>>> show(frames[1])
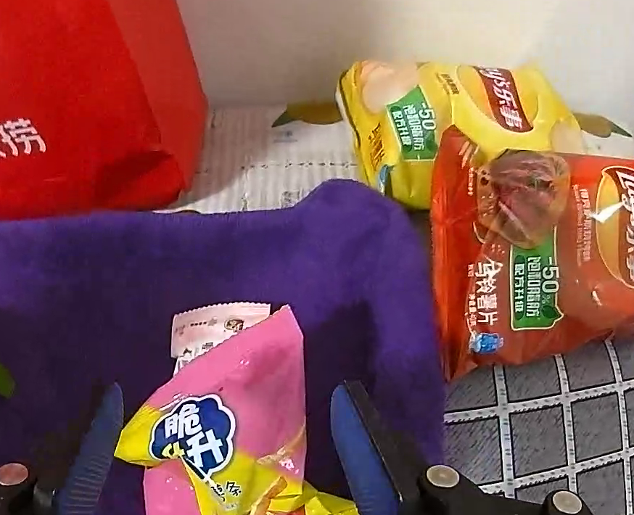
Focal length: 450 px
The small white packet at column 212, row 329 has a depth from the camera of 0.217 meters.
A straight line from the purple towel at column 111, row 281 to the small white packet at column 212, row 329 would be 0.073 meters long.
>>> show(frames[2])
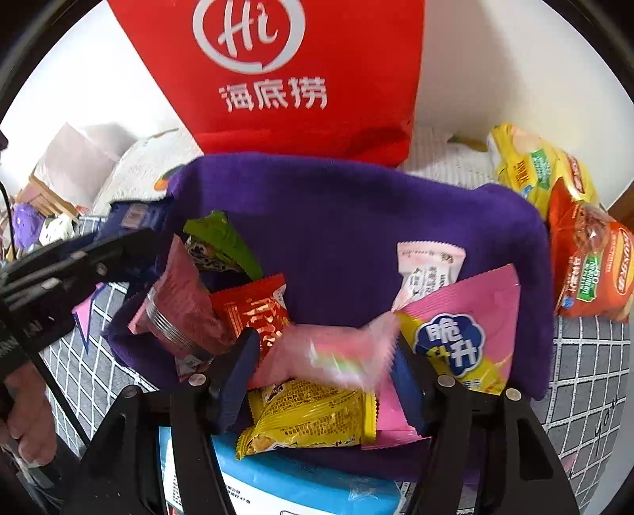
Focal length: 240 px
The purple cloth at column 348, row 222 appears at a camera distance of 0.192 meters.
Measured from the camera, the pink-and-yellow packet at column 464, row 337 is 0.104 meters away.
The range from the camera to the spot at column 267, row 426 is 0.100 meters.
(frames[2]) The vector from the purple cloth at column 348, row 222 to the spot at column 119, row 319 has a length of 0.213 meters.
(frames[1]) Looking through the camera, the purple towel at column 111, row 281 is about 0.238 meters away.
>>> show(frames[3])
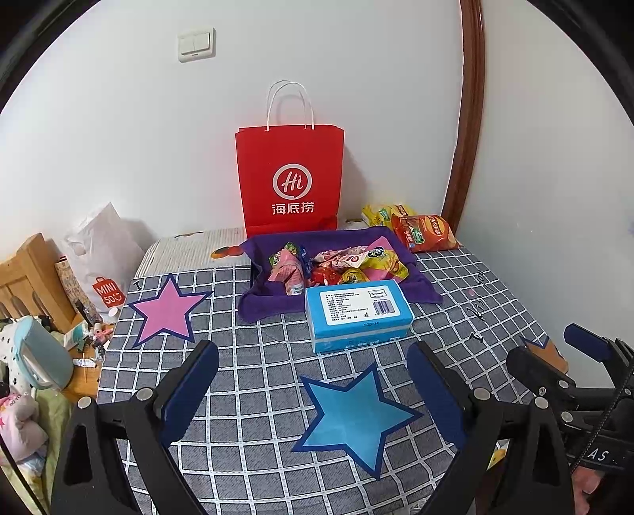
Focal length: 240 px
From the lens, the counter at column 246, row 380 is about 0.313 meters away.
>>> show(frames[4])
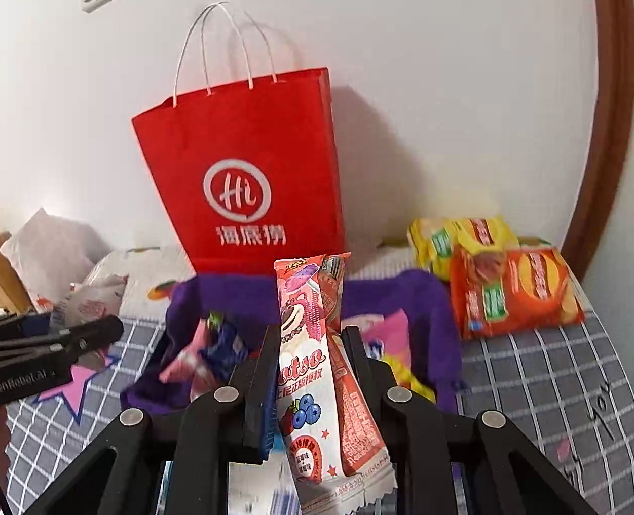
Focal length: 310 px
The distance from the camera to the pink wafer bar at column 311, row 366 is 0.092 meters.
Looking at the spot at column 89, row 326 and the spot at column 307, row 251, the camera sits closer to the spot at column 89, row 326.
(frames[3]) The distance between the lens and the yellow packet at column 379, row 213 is 0.621 meters.
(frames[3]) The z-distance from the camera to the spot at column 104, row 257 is 0.431 meters.
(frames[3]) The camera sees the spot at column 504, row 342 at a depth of 0.349 meters.
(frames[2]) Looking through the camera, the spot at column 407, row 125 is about 0.158 meters away.
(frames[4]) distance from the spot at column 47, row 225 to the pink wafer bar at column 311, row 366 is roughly 0.653 meters
